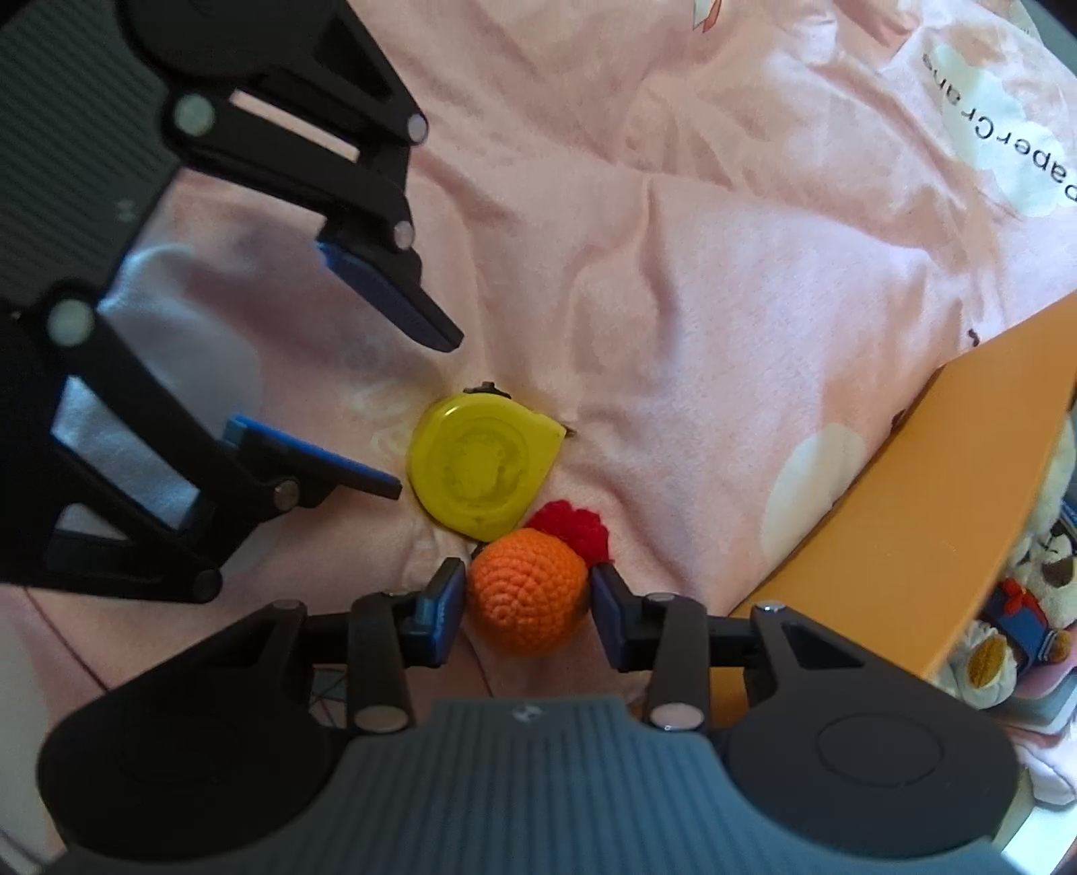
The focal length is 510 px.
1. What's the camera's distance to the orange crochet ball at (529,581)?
Roughly 13.4 centimetres
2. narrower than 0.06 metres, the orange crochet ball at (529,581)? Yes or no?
Yes
